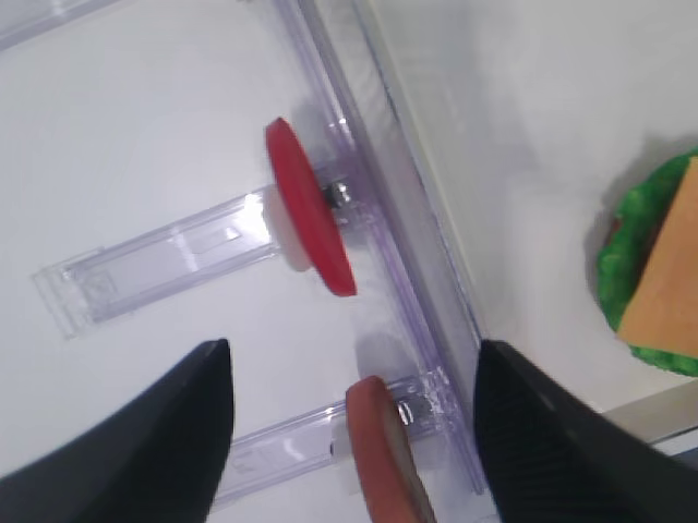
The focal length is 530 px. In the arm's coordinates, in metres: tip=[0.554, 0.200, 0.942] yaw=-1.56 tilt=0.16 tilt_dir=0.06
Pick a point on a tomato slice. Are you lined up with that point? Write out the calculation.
Tomato slice: at (311, 218)
Where the gripper would land: (352, 258)
Gap right in the picture ~ -0.015 m
Gap up in the picture ~ 0.019 m
Picture right, in the arm's axes = (cos(yaw), sin(yaw)) = (cos(-1.56), sin(-1.56)) = (0.011, -1.000)
Picture up, in the arm's axes = (-sin(yaw), cos(yaw)) = (1.000, 0.011)
Move = gap right * picture right + gap up * picture up = -0.015 * (0.011, -1.000) + 0.019 * (1.000, 0.011) = (0.019, 0.015) m
Goal = tip + move = (0.554, 0.200) + (0.019, 0.015) = (0.573, 0.215) m
Length of the move = sqrt(0.019**2 + 0.015**2) = 0.024 m
Lined up (within 0.02 m)? 0.024 >= 0.02, so no
